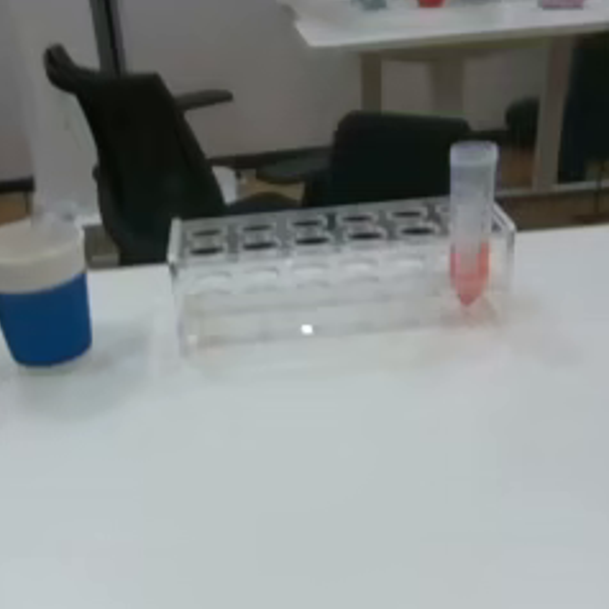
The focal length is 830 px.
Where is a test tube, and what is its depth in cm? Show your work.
Position in the image: (474, 157)
Endpoints: (474, 142), (474, 300)
Span in pixels = 300 - 142 = 158 px
True span ~ 10.8 cm
Distance = focal length * true span / span in pixels = 830 * 10.8 / 158 = 56.7 cm
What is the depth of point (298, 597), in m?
0.39
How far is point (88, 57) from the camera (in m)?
1.99
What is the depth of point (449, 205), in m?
0.57
